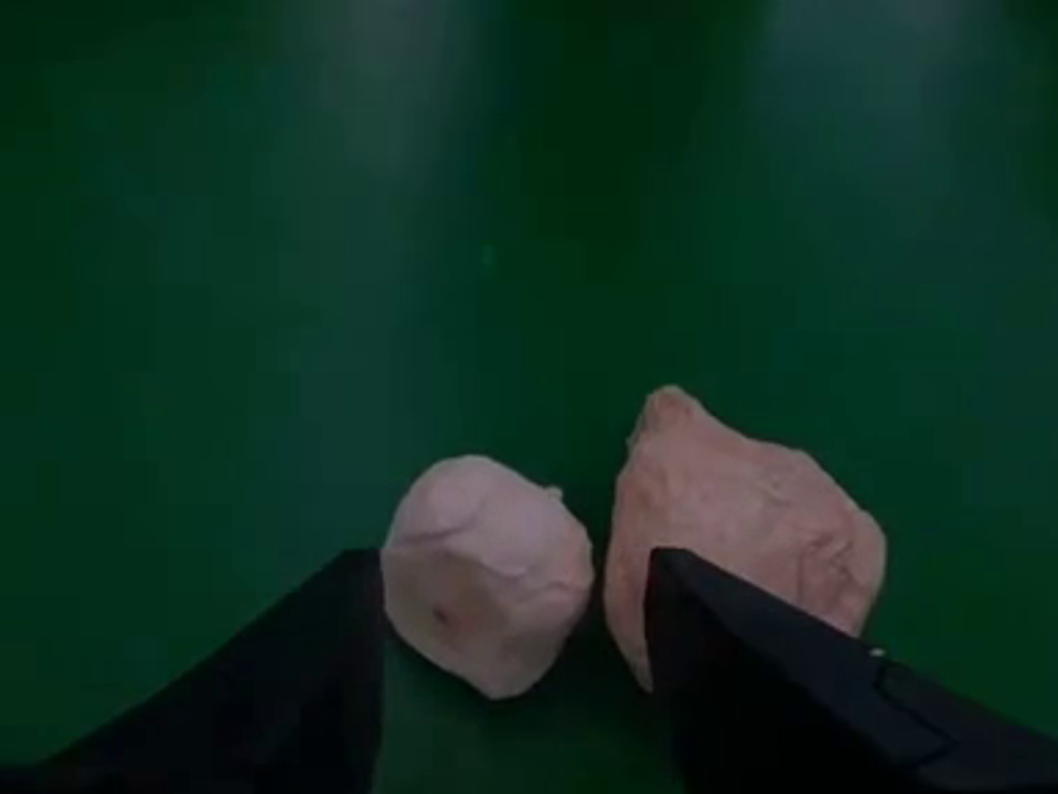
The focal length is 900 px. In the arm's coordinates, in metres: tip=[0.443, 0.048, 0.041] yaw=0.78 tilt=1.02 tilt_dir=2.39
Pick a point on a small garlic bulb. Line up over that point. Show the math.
Small garlic bulb: pixel (486, 572)
Spot straight below the gripper: (523, 694)
Offset right in the picture ≈ -0.005 m
Offset up in the picture ≈ 0.012 m
Picture right, in the arm's axes = (cos(yaw), sin(yaw)) = (cos(0.78), sin(0.78)) = (0.711, 0.703)
Picture up, in the arm's axes = (-sin(yaw), cos(yaw)) = (-0.703, 0.711)
Move = offset right × picture right + offset up × picture up = -0.005 × (0.711, 0.703) + 0.012 × (-0.703, 0.711) = (-0.012, 0.005) m
Goal = tip + move = (0.443, 0.048) + (-0.012, 0.005) = (0.431, 0.053) m
Length of the move = √((-0.012)² + 0.005²) = 0.013 m
Lined up before moving (within 0.02 m)? 0.013 < 0.02, so yes
